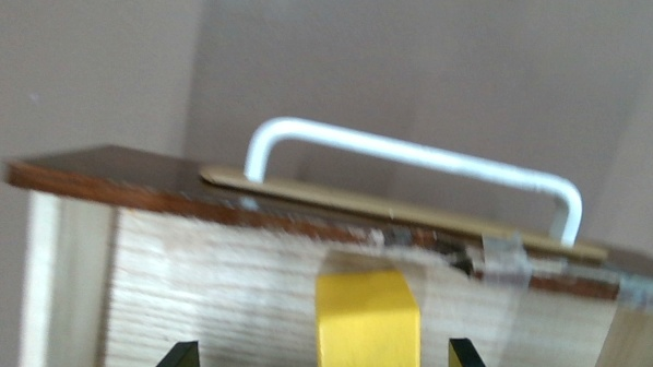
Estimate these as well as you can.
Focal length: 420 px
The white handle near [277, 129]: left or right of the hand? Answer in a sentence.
In this image, the white handle near [277, 129] sits on the gripper's left.
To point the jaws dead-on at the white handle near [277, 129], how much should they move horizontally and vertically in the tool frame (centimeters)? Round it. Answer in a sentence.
In the gripper frame, pointing the fingers straight at the white handle near [277, 129] calls for a shift of 2 centimeters to the left and 9 centimeters up.
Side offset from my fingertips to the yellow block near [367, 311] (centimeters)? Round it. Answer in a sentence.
Seen from the wrist camera, the yellow block near [367, 311] is offset from the fingertips by 2 centimeters to the right.
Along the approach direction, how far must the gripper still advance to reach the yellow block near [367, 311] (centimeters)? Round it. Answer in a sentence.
For the fingertips to be even with the yellow block near [367, 311], the arm must advance 3 centimeters.
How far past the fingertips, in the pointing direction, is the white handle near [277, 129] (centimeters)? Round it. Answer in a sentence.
The approach-axis offset between the TCP and the white handle near [277, 129] is 3 centimeters.
